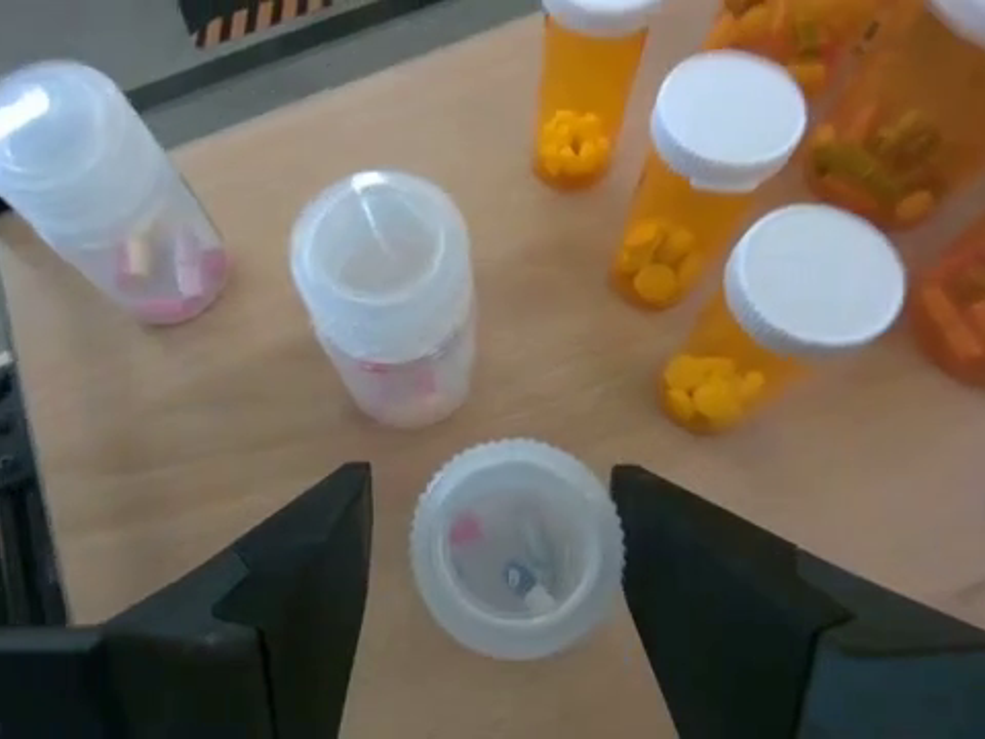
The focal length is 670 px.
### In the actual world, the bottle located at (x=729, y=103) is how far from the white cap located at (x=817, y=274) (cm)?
It comes to 3.4 cm.

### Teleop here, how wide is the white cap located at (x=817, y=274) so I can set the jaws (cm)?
roughly 2.8 cm

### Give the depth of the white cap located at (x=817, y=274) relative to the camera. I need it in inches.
4.2 in or so.

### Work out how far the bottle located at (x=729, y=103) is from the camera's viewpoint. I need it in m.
I'd estimate 0.117 m.

